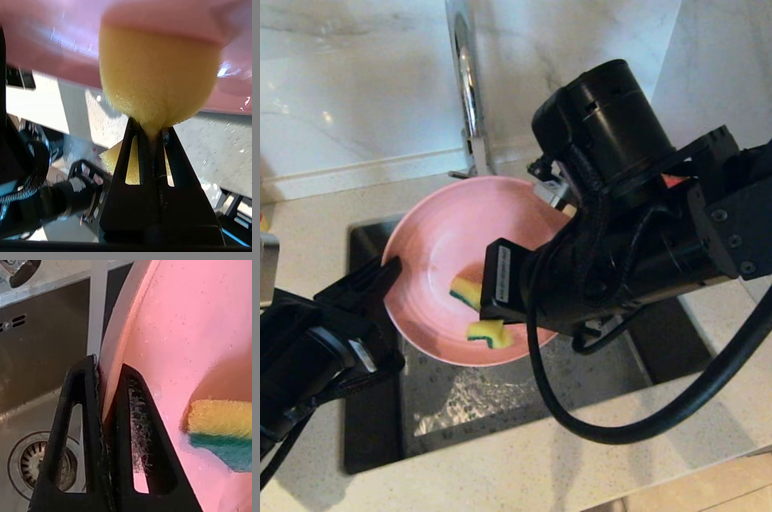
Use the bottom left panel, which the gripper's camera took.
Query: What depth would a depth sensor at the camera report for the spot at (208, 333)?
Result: 0.188m
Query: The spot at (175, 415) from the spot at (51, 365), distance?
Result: 0.409m
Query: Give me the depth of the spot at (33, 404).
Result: 0.600m
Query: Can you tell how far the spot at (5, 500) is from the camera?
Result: 0.505m
